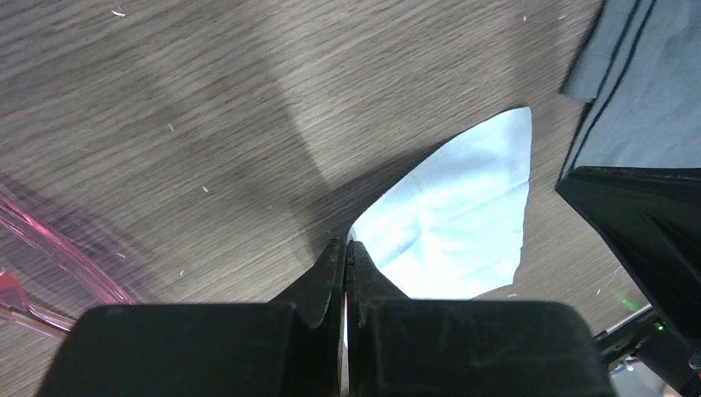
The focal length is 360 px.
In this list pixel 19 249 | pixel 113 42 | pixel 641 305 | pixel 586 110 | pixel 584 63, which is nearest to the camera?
pixel 113 42

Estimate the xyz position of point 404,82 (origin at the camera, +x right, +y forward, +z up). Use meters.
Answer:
(0.022, 0.147, 0.049)

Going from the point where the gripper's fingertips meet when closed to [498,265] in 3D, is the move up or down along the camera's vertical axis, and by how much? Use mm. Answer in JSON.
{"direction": "down", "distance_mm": 27}

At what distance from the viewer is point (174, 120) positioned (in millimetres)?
122

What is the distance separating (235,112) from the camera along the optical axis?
0.129 meters

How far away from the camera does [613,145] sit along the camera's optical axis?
0.217 metres

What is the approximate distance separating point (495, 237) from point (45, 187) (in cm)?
22.6

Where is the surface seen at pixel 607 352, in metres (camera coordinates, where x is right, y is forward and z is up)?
(0.299, 0.411, -0.176)

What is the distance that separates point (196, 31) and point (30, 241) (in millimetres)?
95

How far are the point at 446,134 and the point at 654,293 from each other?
11.1 cm

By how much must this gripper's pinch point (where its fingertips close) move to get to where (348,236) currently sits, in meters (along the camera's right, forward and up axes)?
(0.001, 0.031, 0.000)

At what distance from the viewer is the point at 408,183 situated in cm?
17.7

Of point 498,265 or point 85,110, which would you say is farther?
point 498,265

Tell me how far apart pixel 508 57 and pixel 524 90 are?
0.072 ft

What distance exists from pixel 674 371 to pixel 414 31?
481 millimetres

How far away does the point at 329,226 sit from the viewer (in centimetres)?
17.2

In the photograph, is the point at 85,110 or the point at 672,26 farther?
the point at 672,26

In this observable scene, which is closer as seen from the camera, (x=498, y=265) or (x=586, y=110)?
(x=586, y=110)

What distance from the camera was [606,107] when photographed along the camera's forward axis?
193 millimetres

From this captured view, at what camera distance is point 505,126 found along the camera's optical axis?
18.0 cm

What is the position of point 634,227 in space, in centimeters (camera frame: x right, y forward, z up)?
(11.9, 14.8, -1.1)

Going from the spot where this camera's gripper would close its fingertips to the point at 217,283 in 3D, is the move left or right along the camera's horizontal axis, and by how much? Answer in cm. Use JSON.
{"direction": "left", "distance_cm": 5.9}

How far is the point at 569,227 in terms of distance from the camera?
25.6 cm

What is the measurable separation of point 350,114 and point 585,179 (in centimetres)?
10.7

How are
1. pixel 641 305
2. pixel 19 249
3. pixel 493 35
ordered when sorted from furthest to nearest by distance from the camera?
pixel 641 305, pixel 493 35, pixel 19 249

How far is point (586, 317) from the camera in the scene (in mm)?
356

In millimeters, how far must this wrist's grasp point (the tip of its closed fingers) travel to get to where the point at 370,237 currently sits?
39
